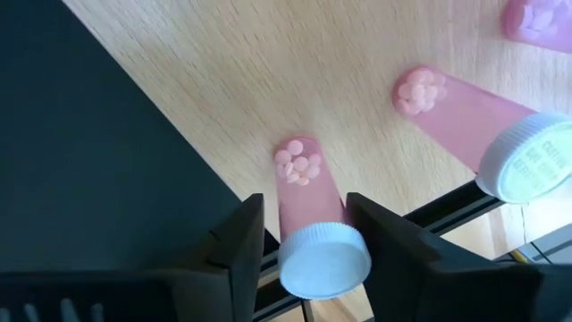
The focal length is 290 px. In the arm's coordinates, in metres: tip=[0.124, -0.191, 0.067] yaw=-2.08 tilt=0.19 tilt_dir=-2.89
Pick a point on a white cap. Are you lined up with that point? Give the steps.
White cap: at (312, 227)
Going straight down, the gripper lands at: (313, 210)
Offset right in the image: about -0.007 m
Offset up in the image: about 0.016 m (as if seen from straight overhead; perspective puts the point's pixel below the landing spot)
Image right, in the arm's axes = (cos(yaw), sin(yaw)) = (cos(-2.08), sin(-2.08)) = (-0.487, -0.873)
Image up, in the arm's axes = (-sin(yaw), cos(yaw)) = (0.873, -0.487)
Move = offset right * image right + offset up * image up = -0.007 * (-0.487, -0.873) + 0.016 * (0.873, -0.487) = (0.017, -0.002) m
Target = tip + move = (0.124, -0.191) + (0.017, -0.002) = (0.141, -0.193) m
Distance to move = sqrt(0.017^2 + (-0.002)^2) = 0.017 m
Lined up (within 0.02 m)? 0.017 < 0.02, so yes
